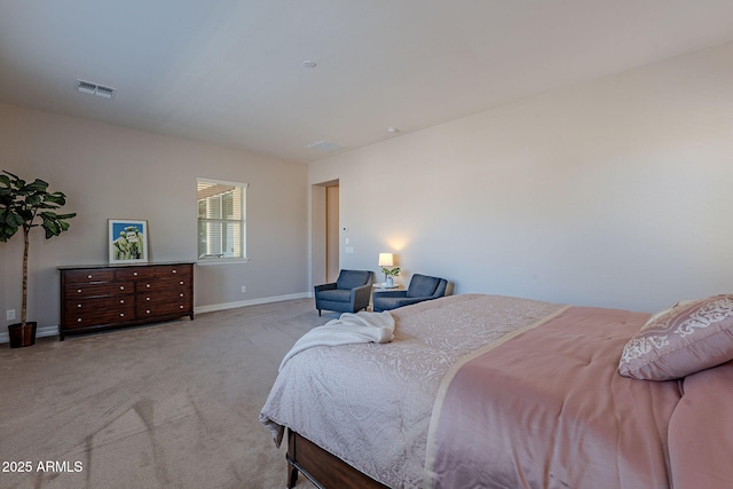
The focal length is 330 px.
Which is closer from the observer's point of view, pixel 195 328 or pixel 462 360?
pixel 462 360

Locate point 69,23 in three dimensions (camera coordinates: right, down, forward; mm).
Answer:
(-2287, -1701, 2559)

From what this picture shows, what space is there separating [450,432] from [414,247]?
13.7ft

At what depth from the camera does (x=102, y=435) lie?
2158mm

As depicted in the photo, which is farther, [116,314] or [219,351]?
[116,314]

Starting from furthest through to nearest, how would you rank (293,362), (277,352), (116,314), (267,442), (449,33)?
(116,314) → (277,352) → (449,33) → (267,442) → (293,362)

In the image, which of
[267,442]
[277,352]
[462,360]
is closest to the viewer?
[462,360]

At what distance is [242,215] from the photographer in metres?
6.29

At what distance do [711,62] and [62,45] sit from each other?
18.4 feet

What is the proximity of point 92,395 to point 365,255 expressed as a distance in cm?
415

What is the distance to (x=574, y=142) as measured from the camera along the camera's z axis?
3.64 metres

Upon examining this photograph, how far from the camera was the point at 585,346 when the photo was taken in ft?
5.33

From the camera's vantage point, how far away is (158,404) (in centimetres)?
255

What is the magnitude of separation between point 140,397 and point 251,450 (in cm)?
128

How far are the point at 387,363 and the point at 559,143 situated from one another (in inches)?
139

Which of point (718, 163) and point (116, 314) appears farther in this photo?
point (116, 314)

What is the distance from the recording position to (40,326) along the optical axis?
14.3 ft

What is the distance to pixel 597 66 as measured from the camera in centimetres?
322

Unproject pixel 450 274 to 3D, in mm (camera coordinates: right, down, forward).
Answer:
(1200, 424, 4738)

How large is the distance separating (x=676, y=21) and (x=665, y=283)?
2.20 m

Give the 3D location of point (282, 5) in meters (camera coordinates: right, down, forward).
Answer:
(-0.60, -1.71, 2.37)

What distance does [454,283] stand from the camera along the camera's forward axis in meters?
4.69

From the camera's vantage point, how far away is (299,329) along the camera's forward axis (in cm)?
466
